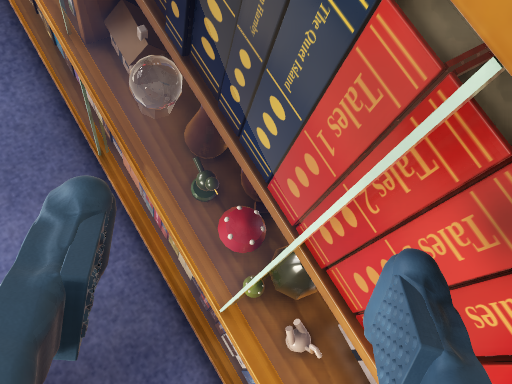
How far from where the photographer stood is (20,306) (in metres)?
0.083

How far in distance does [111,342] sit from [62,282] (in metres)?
0.769

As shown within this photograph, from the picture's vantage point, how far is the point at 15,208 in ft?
2.753

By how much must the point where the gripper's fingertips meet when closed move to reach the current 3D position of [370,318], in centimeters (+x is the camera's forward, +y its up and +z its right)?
(0.1, -1.7, 3.5)

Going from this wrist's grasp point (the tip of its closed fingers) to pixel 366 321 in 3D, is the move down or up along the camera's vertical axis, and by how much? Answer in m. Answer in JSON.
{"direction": "down", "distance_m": 0.018}

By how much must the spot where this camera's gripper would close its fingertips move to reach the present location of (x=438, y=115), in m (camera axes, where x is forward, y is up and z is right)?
(-0.012, 0.039, 0.049)

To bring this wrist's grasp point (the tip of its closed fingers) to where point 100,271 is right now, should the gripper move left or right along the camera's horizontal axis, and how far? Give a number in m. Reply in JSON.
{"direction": "left", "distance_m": 0.039}

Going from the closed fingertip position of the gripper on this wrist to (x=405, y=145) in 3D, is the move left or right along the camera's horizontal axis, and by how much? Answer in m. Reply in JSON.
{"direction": "right", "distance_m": 0.046}

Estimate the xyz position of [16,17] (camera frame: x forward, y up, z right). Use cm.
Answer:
(96.8, 35.3, -48.5)

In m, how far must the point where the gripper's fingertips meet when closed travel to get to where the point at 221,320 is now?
0.417

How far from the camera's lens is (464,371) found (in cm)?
9.9

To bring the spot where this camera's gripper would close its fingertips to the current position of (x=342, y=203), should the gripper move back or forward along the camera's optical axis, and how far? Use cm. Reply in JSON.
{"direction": "forward", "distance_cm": 5.0}

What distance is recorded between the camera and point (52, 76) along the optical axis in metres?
0.907

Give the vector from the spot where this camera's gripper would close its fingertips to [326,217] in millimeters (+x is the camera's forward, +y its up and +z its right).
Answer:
(68, 8, 32)

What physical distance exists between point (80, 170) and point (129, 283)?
231mm

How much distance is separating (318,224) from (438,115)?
98mm

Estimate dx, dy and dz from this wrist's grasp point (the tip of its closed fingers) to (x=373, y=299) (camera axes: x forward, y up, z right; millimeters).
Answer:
(1, -11, 36)

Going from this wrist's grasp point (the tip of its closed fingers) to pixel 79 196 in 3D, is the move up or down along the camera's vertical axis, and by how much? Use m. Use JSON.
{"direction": "up", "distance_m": 0.018}

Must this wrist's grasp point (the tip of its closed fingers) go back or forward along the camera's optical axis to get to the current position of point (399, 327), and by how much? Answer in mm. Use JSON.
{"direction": "back", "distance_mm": 21}

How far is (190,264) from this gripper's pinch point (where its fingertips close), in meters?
0.420
